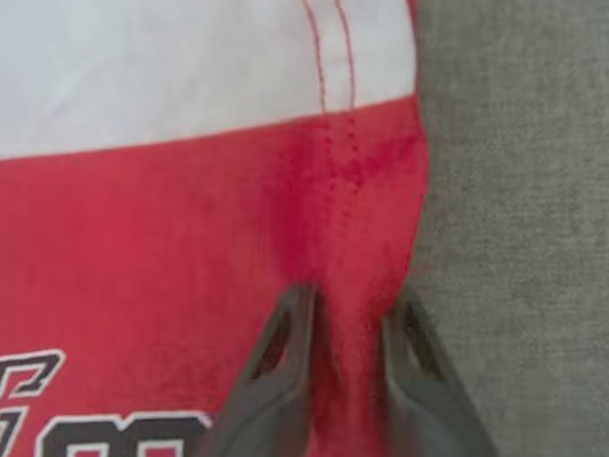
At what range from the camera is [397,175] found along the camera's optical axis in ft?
0.303

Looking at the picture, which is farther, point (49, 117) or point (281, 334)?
point (49, 117)

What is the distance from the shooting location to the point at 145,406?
101 millimetres

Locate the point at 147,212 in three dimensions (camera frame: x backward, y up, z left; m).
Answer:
(-0.106, 0.003, 0.028)

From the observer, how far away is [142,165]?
0.107 metres

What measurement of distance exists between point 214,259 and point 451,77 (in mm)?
53

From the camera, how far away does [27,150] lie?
113 millimetres

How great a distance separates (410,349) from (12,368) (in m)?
0.076

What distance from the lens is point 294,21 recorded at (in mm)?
95

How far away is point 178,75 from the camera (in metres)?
0.103

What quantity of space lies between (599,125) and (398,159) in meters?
0.036

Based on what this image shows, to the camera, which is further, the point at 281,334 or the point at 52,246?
the point at 52,246

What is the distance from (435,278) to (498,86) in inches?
1.42

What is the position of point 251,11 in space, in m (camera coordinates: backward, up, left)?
(-0.097, 0.036, 0.009)

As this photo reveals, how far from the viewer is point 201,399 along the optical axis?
99mm

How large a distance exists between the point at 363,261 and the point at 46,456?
6.6 cm

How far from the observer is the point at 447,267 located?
0.101 meters

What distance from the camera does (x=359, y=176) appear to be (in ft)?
0.309

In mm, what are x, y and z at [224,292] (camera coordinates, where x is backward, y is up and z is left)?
(-102, -11, 14)
